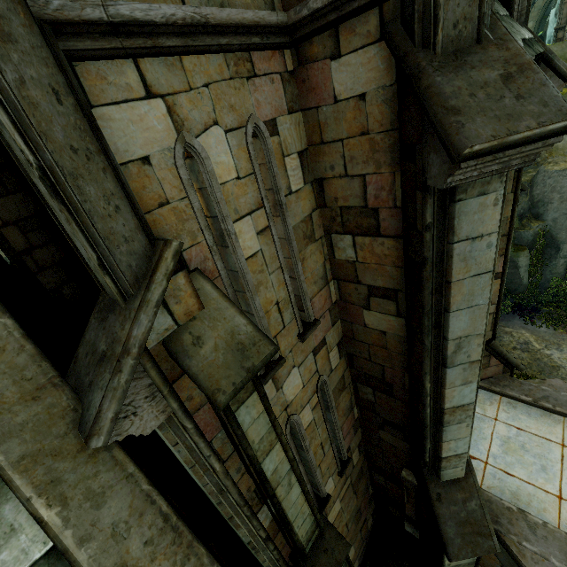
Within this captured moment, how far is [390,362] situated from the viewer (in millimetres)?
5293

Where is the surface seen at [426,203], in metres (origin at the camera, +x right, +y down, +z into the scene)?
(1.49, -0.83, 2.95)

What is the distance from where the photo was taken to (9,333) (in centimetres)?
231

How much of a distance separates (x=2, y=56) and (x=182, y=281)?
170cm

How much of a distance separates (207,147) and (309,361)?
3.65 metres

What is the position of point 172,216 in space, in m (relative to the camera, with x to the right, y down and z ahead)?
(-1.06, -0.64, 2.71)

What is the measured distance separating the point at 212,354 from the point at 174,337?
0.37 m

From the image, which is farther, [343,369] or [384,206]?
[343,369]

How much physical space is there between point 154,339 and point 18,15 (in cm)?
219

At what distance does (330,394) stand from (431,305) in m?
3.00

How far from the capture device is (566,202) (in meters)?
15.9

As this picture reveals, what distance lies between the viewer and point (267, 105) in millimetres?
3350

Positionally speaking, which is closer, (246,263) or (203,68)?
(203,68)

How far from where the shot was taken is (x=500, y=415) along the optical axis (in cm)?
767

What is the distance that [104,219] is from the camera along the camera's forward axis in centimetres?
207

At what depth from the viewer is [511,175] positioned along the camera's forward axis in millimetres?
5500

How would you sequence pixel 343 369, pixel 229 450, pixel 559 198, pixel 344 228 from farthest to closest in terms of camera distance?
pixel 559 198
pixel 343 369
pixel 344 228
pixel 229 450

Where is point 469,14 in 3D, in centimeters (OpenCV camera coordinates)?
(156, -225, 238)

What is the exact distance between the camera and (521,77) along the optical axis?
7.52 ft

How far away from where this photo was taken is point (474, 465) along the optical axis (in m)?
6.85

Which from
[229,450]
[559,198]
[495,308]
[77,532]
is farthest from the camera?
[559,198]

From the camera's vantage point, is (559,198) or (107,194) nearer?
(107,194)

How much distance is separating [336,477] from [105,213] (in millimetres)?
7307
